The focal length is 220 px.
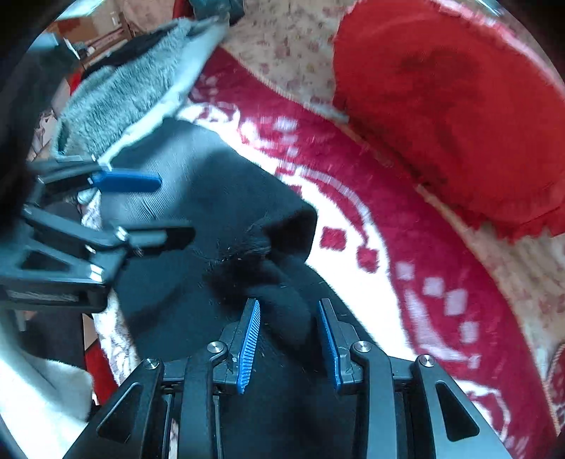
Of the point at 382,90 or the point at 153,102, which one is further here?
the point at 153,102

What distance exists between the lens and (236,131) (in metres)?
0.235

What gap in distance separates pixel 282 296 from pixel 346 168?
0.153 m

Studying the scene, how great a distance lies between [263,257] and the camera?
0.399ft

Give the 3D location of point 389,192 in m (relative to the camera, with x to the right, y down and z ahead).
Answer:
(0.106, -0.058, 0.195)

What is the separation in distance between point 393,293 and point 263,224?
10.9 cm

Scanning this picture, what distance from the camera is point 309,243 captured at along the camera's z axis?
143mm

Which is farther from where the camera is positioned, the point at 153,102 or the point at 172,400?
the point at 153,102

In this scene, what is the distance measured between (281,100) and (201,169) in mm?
222

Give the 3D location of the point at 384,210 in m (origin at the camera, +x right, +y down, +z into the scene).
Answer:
(0.093, -0.037, 0.184)

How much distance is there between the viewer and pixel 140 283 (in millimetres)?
145

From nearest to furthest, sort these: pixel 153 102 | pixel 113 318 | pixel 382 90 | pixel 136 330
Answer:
pixel 136 330
pixel 113 318
pixel 382 90
pixel 153 102

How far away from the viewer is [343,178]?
0.200m

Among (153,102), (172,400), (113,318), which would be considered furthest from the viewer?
(153,102)

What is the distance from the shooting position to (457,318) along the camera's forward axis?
13.2 cm

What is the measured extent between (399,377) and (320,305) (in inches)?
2.30

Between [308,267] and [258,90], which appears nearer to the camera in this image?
[308,267]

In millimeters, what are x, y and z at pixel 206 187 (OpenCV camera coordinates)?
(-64, -52, 169)

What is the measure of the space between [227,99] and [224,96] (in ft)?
0.055

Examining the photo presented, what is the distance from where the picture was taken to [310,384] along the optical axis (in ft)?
0.363

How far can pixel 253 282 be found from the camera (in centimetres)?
12.8

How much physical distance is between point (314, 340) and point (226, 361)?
0.057 meters

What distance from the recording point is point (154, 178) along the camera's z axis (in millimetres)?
145
